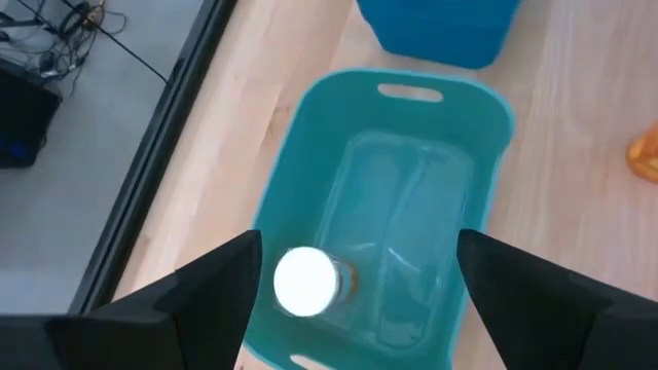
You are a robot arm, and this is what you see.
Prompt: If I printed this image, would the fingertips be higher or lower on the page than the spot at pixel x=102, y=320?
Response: higher

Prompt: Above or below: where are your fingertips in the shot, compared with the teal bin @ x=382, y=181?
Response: below

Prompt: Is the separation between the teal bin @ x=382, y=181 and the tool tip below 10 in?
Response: yes

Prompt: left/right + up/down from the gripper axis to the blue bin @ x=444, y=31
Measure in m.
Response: right 0.076 m, up 0.082 m

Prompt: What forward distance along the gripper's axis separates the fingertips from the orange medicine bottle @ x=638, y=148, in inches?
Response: 5.1 in

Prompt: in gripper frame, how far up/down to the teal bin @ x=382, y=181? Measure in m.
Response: down 0.038 m

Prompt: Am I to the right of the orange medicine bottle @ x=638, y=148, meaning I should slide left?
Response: no

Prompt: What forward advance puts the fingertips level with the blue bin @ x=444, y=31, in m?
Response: 0.183 m

